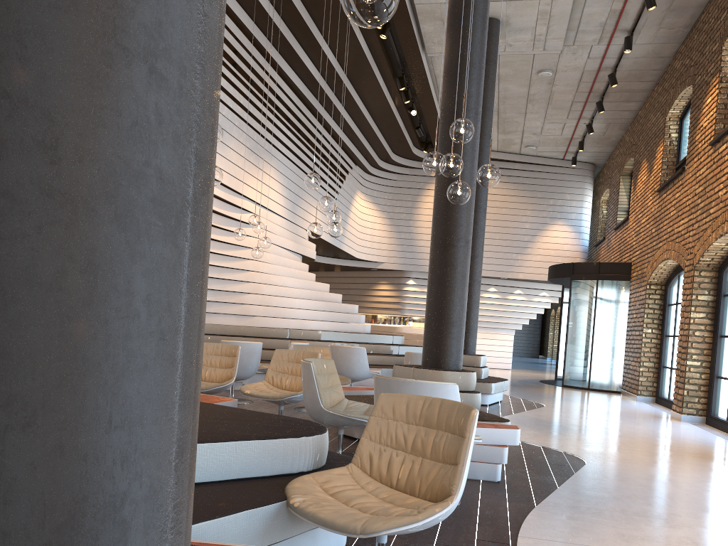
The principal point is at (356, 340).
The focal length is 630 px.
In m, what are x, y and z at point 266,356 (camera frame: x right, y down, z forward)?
(-1.44, 0.25, 10.07)

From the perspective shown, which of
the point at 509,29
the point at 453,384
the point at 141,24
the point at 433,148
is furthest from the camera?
the point at 433,148

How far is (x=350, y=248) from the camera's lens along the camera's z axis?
16370mm

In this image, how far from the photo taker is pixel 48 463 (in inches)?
17.5

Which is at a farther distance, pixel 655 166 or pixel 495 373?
pixel 495 373

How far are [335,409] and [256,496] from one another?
2.62 meters

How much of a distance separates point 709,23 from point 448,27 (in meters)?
5.81

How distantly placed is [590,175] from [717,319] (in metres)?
10.3

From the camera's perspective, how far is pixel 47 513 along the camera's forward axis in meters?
0.45

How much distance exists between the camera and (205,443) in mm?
2482

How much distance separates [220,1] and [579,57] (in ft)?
40.9

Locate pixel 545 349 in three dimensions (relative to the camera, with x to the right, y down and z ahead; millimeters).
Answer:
(9964, 454, 33059)

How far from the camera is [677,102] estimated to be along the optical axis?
10.8 m

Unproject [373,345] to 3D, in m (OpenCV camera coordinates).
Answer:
(0.30, 0.09, 11.21)

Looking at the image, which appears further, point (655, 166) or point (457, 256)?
point (655, 166)

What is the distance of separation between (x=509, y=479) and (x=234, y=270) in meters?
6.44

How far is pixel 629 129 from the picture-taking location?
1459cm

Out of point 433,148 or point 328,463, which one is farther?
point 433,148

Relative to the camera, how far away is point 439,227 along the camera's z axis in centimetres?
566

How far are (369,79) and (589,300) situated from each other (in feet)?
21.4

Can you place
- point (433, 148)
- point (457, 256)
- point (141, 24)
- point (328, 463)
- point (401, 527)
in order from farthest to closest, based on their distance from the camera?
1. point (433, 148)
2. point (457, 256)
3. point (328, 463)
4. point (401, 527)
5. point (141, 24)

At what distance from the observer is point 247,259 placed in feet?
32.9

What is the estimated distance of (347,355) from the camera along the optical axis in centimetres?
854
